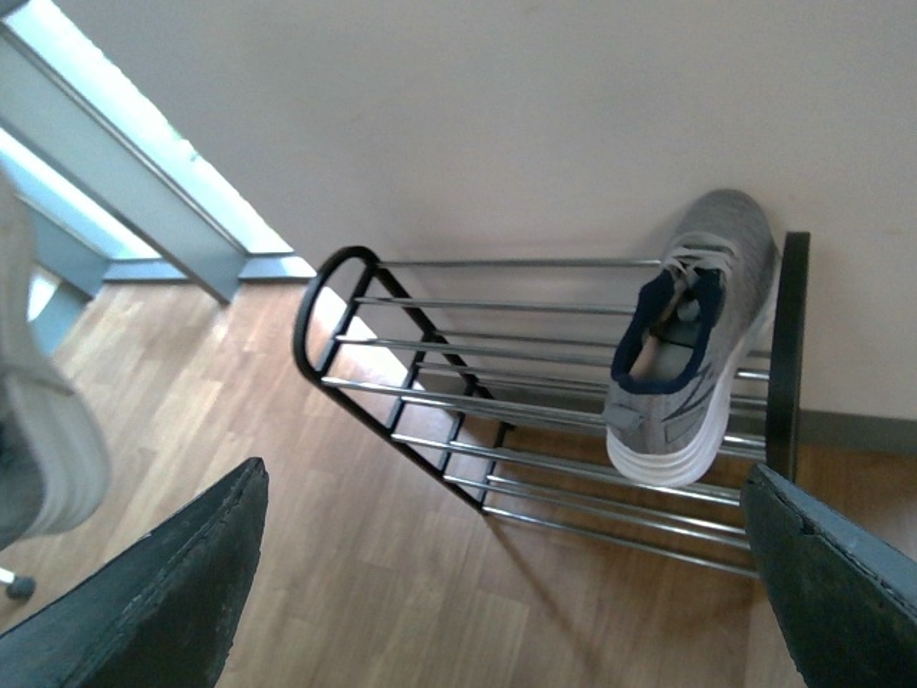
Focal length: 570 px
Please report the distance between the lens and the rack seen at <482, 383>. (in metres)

0.926 m

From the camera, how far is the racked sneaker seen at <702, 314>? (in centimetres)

38.2 cm

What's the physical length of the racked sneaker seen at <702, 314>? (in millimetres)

250 mm

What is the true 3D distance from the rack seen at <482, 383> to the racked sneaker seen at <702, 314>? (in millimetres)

563 mm

